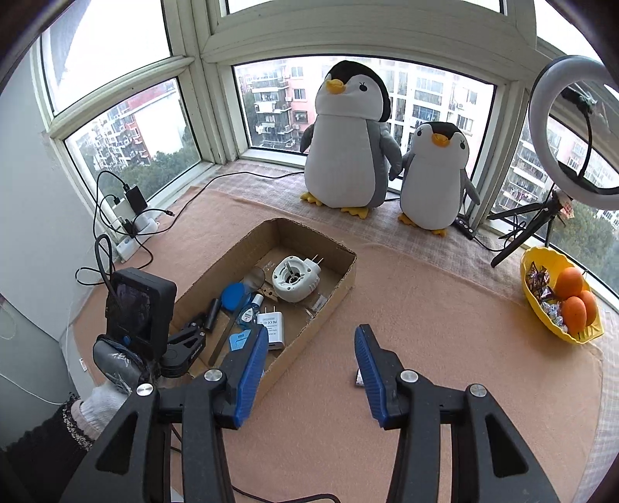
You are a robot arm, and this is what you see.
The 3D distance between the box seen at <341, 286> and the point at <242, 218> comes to 0.301 m.
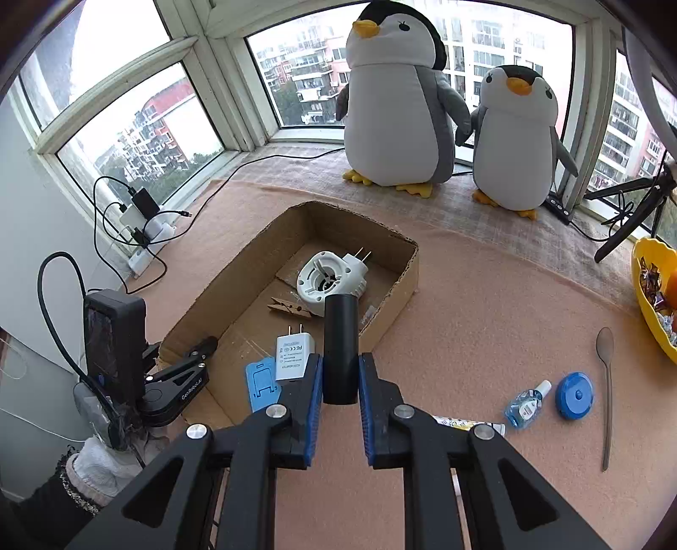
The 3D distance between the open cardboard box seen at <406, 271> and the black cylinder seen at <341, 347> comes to 0.123 m.
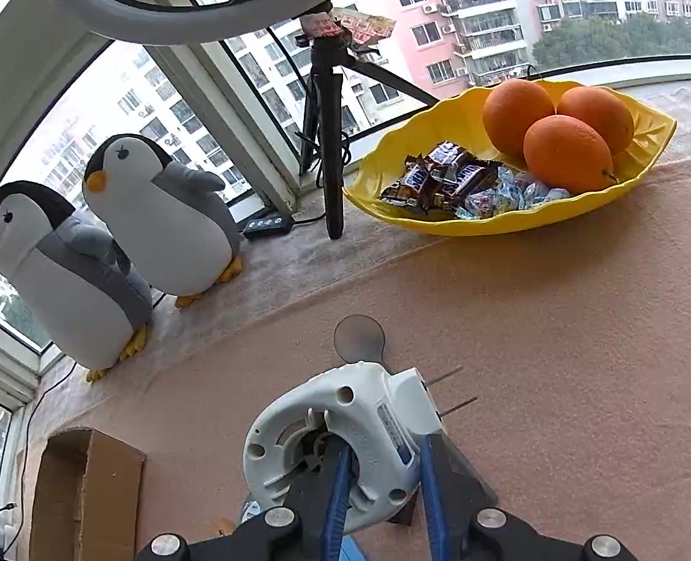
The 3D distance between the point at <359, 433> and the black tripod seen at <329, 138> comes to 0.287 m.
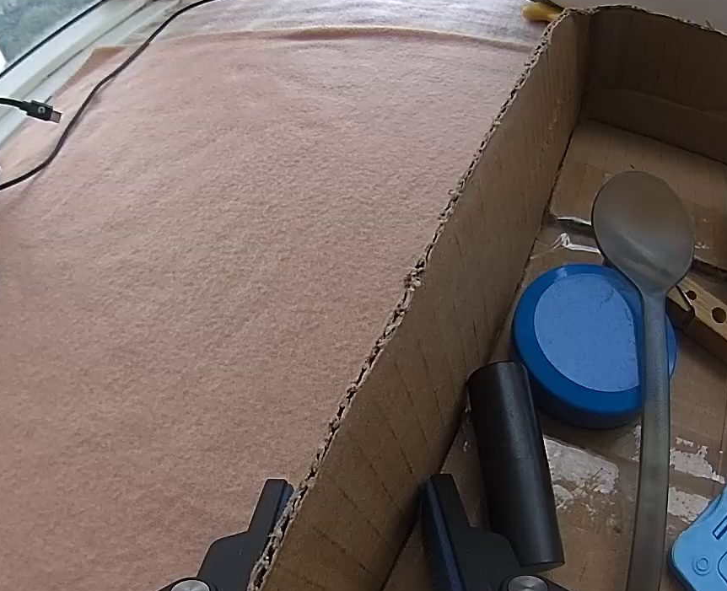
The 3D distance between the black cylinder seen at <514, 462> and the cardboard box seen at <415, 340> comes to 0.042 m.
